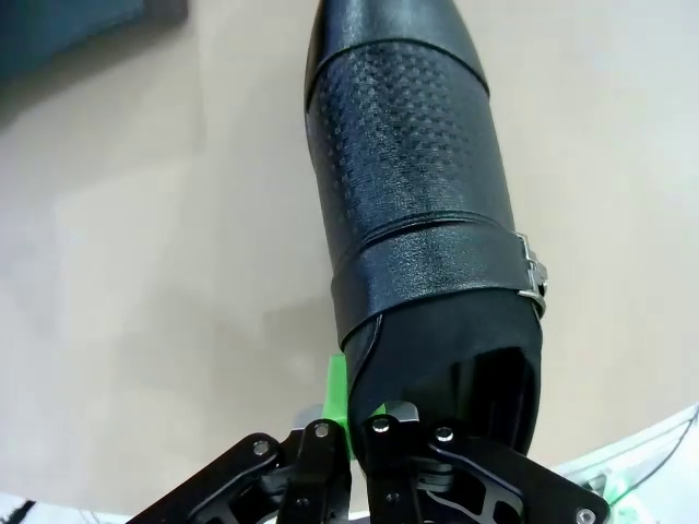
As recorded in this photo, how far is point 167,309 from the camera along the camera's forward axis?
0.753 ft

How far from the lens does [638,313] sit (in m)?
0.23

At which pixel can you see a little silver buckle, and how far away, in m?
(532, 274), 0.117 m

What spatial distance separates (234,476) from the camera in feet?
0.29

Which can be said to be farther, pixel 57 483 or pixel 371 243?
pixel 57 483

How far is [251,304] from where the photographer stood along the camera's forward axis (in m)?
0.23

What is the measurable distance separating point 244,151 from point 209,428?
7.35 inches

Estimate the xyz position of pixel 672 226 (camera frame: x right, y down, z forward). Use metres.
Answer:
(0.234, -0.031, 0.220)

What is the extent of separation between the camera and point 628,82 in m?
0.20

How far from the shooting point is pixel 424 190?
0.12 meters

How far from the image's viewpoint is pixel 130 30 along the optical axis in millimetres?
186

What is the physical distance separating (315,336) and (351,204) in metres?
0.13

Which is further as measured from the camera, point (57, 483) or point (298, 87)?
point (57, 483)

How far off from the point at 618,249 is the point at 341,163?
0.21 m

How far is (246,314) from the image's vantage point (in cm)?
23.1

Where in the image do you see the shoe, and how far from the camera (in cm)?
(421,218), 11.4 cm

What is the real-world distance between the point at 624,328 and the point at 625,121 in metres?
0.14

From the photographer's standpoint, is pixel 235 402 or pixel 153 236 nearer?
pixel 153 236

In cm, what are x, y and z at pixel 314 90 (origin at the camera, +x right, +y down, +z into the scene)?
(-1.4, -6.6, 13.6)
